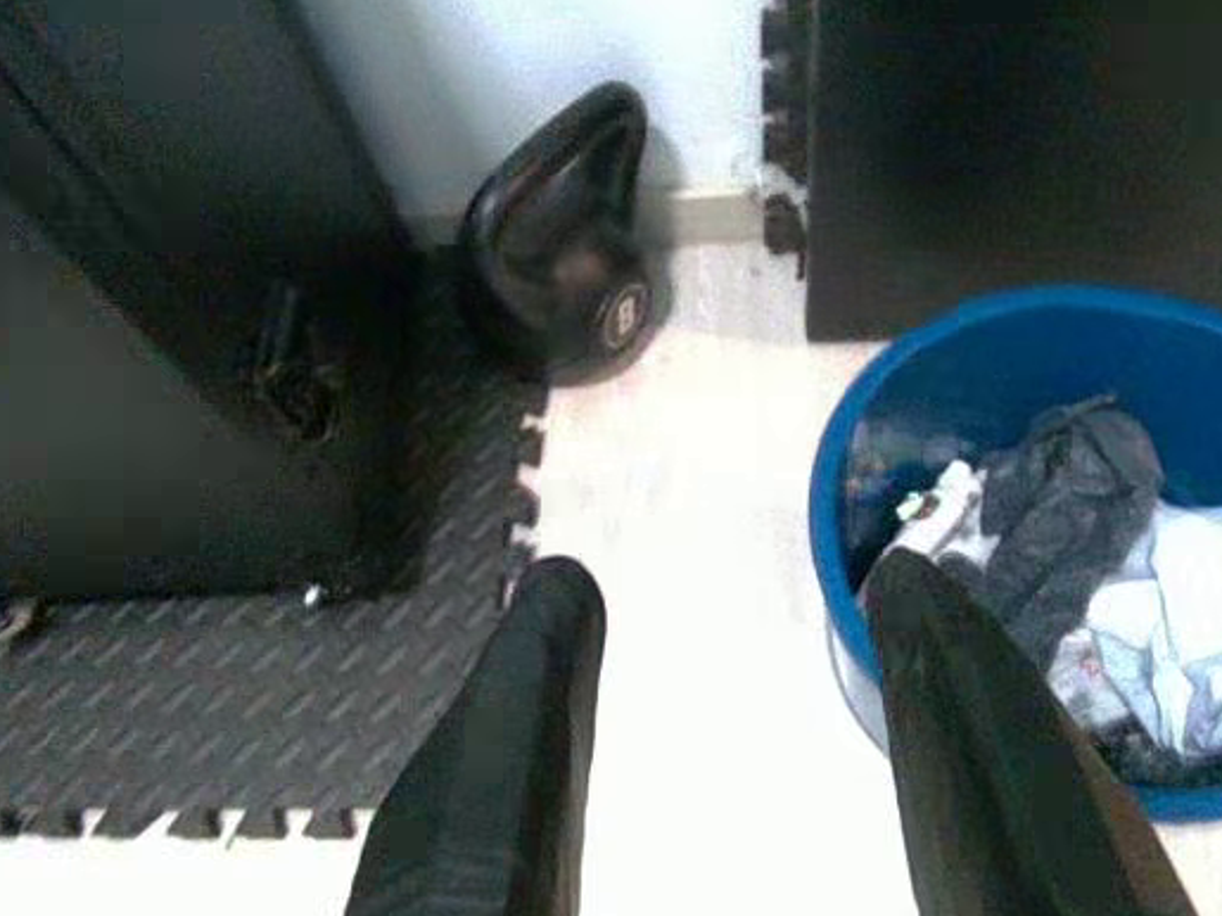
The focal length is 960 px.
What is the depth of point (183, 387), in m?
0.553
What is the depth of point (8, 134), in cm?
41.5
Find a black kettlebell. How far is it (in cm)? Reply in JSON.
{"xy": [551, 264], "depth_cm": 83.1}
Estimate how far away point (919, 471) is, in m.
0.677
